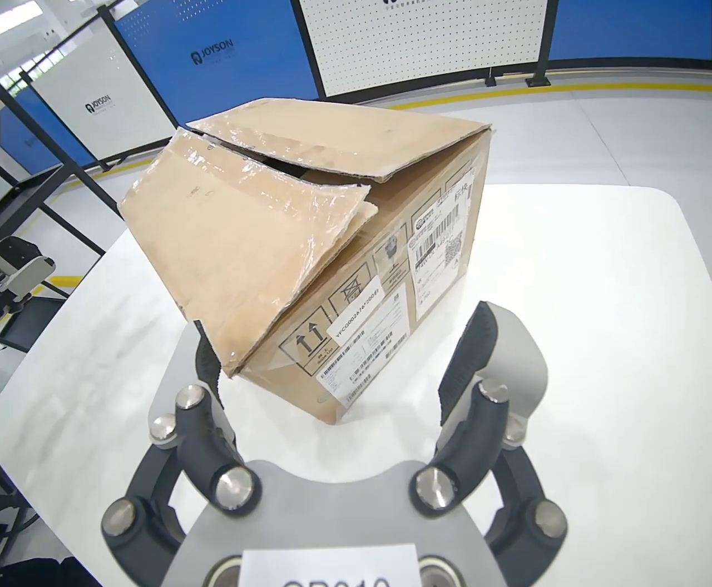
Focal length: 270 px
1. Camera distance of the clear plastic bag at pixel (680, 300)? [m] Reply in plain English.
I can't tell, because I don't see any clear plastic bag.
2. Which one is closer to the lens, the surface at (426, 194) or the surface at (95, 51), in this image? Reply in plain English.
Going with the surface at (426, 194).
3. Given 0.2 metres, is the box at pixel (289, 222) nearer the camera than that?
yes
